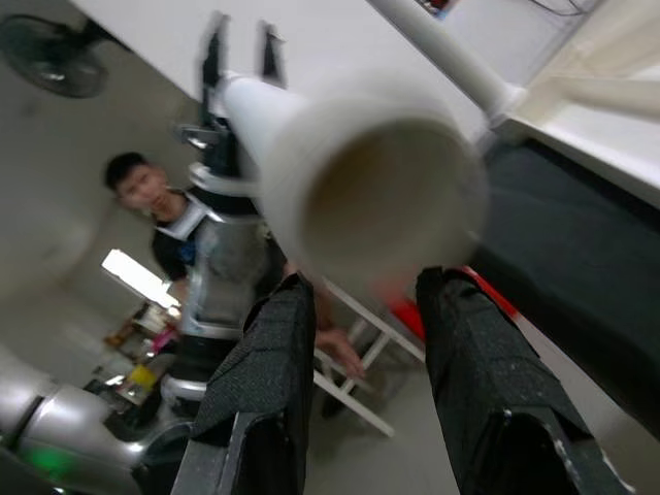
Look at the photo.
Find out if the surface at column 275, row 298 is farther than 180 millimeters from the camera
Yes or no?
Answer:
No
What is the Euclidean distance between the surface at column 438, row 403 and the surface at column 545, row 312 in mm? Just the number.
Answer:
235
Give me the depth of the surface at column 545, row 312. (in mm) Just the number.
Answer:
279
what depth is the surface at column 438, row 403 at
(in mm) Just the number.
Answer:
80
